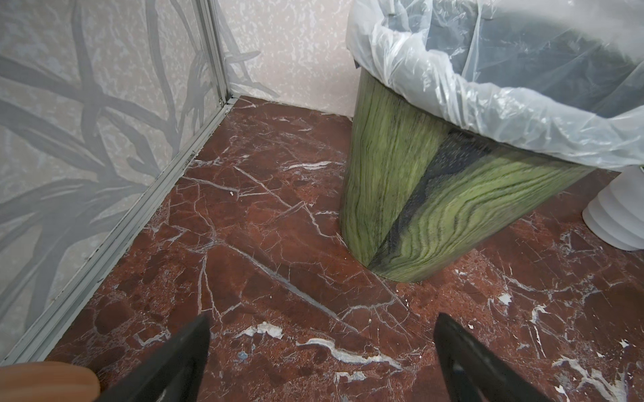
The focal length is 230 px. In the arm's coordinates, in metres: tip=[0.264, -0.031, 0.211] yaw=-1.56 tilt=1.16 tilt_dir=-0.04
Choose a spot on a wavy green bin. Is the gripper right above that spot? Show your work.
Wavy green bin: at (439, 186)
Where the gripper would land: (296, 374)
Offset right in the image ≈ 0.096 m
Offset up in the image ≈ 0.097 m
Image right, in the arm's axes = (cos(yaw), sin(yaw)) = (cos(-1.56), sin(-1.56)) = (0.011, -1.000)
Image up, in the arm's axes = (-sin(yaw), cos(yaw)) = (1.000, 0.011)
Move = offset right × image right + offset up × image up = 0.096 × (0.011, -1.000) + 0.097 × (1.000, 0.011) = (0.098, -0.095) m
Target = tip + move = (0.264, -0.031) + (0.098, -0.095) = (0.362, -0.126) m
Length of the move = √(0.098² + (-0.095)²) = 0.136 m
Lined up (within 0.02 m)? 0.136 ≥ 0.02, so no
